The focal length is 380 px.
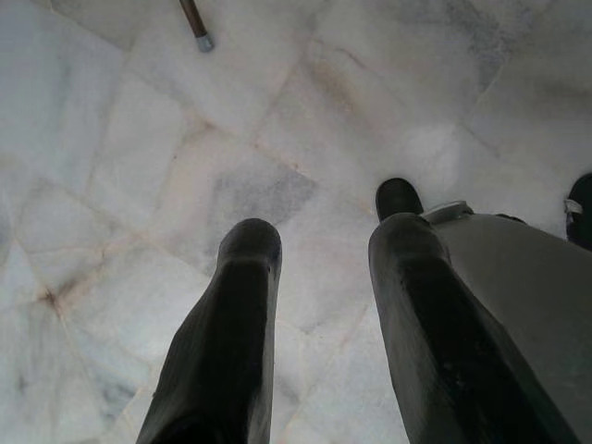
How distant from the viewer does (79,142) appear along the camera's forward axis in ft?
2.156

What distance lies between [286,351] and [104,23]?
2.080 feet

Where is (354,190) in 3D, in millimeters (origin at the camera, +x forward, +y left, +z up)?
(587, -88, 50)

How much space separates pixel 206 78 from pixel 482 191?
1.532 feet

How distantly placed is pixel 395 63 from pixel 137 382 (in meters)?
0.728

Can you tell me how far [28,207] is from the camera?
698mm

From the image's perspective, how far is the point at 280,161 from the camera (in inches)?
23.61

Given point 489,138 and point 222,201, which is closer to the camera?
point 489,138

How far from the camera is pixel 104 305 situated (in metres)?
0.697

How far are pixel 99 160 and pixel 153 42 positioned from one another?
22.5cm

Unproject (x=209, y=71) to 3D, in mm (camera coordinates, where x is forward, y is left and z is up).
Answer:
(596, 144, 242)

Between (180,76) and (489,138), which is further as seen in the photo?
(180,76)

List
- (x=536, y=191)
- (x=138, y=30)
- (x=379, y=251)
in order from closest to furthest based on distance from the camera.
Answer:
(x=379, y=251) < (x=536, y=191) < (x=138, y=30)

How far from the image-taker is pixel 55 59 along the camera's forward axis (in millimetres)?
640

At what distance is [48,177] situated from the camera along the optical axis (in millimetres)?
680

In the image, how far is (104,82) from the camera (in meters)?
0.630

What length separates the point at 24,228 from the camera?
706mm

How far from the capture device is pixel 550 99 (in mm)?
523

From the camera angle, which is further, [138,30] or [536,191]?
[138,30]

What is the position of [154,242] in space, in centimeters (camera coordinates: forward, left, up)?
(66.0, 25.8, -3.7)

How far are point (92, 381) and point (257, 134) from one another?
23.06 inches

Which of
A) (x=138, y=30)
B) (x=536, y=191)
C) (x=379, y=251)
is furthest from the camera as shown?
(x=138, y=30)

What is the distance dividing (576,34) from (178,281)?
717 mm
